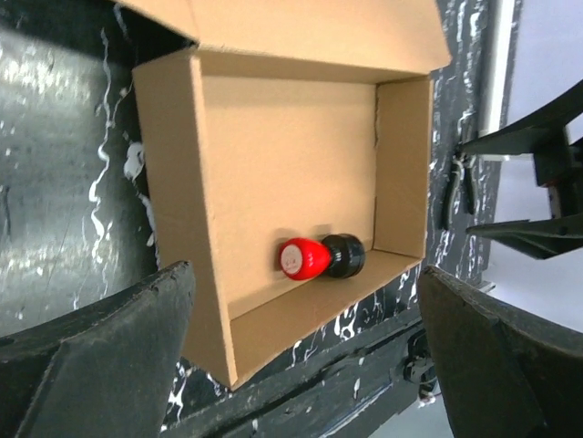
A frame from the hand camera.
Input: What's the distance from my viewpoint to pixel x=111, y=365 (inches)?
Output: About 3.4 inches.
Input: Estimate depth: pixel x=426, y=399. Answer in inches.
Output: About 25.1 inches.
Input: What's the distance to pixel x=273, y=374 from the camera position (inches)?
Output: About 13.9 inches.
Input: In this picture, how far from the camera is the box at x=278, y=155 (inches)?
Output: About 12.4 inches.
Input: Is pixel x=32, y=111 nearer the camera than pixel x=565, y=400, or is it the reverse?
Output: Pixel x=565, y=400.
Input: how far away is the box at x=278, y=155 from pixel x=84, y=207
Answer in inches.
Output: About 5.8 inches.
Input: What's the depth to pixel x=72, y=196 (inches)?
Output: About 8.4 inches.
